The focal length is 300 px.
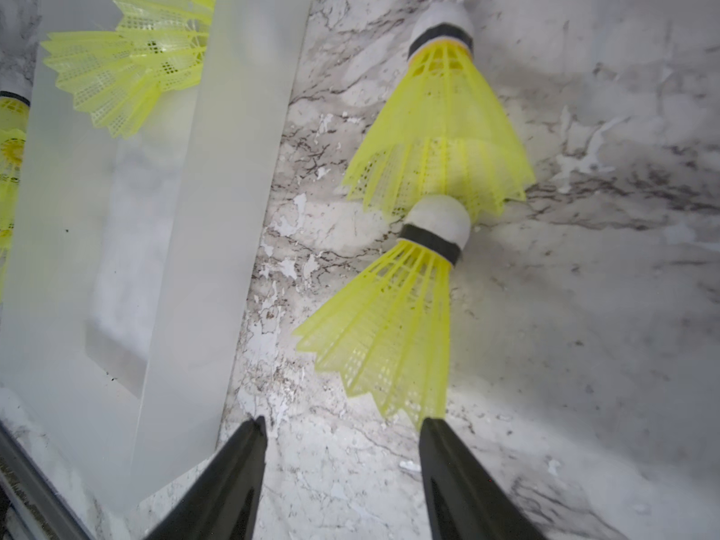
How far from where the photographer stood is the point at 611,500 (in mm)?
118

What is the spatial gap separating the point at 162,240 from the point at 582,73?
0.824 feet

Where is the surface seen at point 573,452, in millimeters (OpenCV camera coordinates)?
(80, 64, 122)

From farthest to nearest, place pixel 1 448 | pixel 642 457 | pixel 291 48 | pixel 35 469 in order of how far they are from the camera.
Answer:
pixel 1 448
pixel 35 469
pixel 291 48
pixel 642 457

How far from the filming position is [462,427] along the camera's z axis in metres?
0.136

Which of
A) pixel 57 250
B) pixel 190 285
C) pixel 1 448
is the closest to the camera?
pixel 190 285

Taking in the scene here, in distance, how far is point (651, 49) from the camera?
4.55 inches

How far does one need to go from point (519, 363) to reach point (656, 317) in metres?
0.046

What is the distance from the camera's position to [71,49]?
16.6 cm

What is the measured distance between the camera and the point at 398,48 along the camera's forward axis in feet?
0.488

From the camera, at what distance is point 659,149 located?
11.4 cm

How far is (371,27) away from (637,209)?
0.454 feet

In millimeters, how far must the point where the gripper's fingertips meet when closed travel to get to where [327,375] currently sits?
65

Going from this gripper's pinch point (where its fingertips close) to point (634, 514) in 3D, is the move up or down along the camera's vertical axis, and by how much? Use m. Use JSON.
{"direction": "down", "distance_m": 0.030}

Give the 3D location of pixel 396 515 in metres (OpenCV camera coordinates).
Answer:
(0.016, 0.108, 0.145)

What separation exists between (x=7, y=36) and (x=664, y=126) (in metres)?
0.599

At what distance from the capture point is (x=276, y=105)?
162 millimetres

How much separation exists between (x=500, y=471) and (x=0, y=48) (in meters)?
0.624

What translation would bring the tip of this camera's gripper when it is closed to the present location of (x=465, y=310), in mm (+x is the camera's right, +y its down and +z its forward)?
(53, -34, 41)

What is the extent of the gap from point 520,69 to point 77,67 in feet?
0.792

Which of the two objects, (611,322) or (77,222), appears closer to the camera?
(611,322)

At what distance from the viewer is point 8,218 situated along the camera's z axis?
0.846 feet

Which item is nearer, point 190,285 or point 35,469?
point 190,285

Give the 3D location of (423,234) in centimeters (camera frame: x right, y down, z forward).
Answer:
(2.4, -1.3, 11.9)

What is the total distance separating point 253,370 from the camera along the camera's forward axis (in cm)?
17.9

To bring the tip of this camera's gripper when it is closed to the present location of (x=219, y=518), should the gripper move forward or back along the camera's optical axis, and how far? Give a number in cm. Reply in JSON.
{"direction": "back", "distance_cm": 3.1}

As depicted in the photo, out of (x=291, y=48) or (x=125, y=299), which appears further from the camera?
(x=125, y=299)
